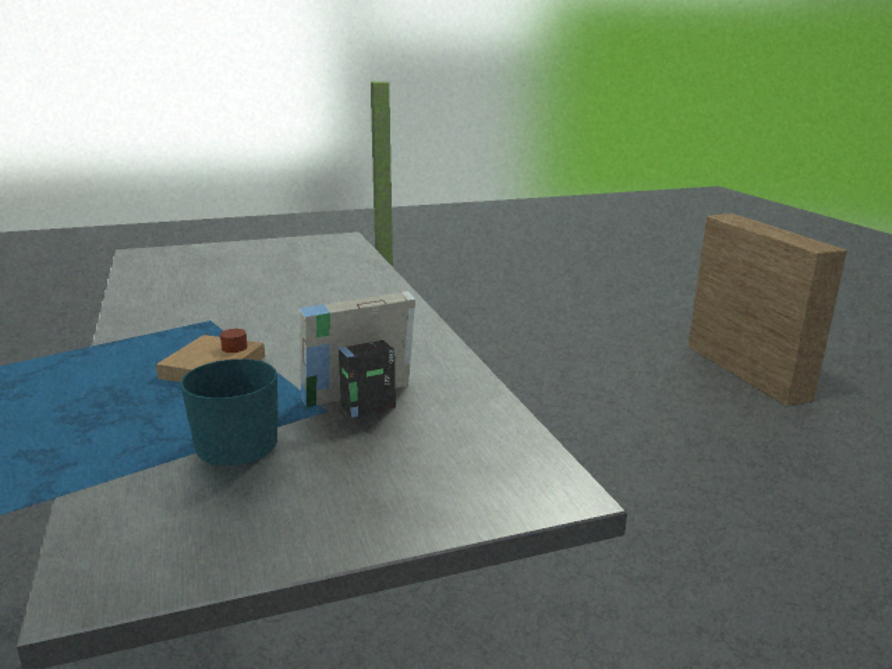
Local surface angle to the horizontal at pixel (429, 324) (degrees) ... 0
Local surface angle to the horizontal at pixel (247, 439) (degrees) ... 85
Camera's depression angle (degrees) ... 22
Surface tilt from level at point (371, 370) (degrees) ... 90
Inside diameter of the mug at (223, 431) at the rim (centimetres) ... 9
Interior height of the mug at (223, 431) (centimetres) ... 8
